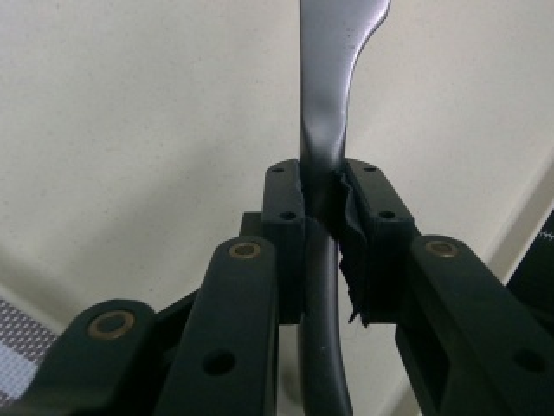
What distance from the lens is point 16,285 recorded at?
4.69 inches

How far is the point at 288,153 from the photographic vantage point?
0.147m

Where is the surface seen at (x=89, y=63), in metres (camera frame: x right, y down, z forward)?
(-0.062, -0.048, 0.126)

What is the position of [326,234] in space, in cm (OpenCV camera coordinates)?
(1.4, 0.7, 10.3)

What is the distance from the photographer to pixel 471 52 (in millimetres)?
176

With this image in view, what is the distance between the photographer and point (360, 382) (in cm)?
15.7

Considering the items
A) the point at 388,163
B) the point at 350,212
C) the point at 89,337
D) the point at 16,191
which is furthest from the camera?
the point at 388,163

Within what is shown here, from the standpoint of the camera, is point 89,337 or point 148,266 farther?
point 148,266

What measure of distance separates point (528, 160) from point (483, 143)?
3.3 cm

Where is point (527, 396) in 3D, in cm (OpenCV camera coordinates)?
(2.9, 2.2, 4.2)

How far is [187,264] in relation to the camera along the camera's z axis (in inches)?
5.34

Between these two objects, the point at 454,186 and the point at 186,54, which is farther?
the point at 454,186

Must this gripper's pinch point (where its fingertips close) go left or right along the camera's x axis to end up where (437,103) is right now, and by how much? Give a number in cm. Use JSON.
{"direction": "right", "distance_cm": 5.9}

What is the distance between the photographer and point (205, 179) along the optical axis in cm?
13.8

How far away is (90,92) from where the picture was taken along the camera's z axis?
12.6cm

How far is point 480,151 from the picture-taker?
178 millimetres

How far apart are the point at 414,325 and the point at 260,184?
0.277ft

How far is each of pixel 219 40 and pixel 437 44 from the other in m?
0.101

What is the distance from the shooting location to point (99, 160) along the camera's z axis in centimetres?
12.7

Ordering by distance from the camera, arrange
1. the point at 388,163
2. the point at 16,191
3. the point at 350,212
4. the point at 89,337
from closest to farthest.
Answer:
the point at 89,337
the point at 350,212
the point at 16,191
the point at 388,163

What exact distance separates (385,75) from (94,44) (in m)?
0.113

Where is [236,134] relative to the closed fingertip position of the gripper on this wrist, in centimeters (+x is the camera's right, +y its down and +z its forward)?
(-3.0, -2.9, 3.0)

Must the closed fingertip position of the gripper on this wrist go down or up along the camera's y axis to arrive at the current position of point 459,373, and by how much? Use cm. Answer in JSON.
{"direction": "down", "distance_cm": 2.2}

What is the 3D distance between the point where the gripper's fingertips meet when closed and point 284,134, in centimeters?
4.9

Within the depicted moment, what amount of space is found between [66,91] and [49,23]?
0.85 inches

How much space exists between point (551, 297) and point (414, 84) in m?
0.134

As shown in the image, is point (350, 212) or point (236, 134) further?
point (236, 134)
